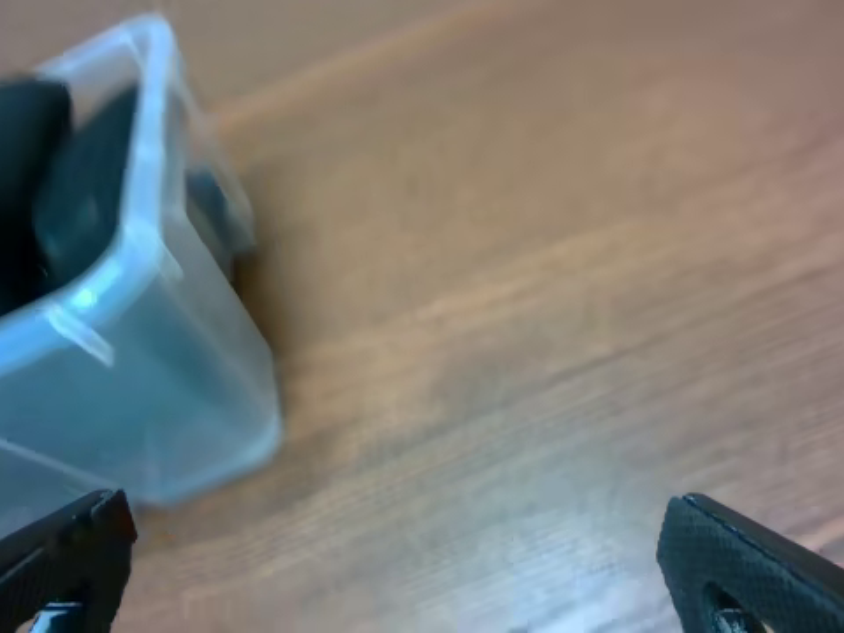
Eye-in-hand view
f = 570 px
The lateral shift required before the jaws line up with the container seen at x=106, y=392 is 4 inches left.
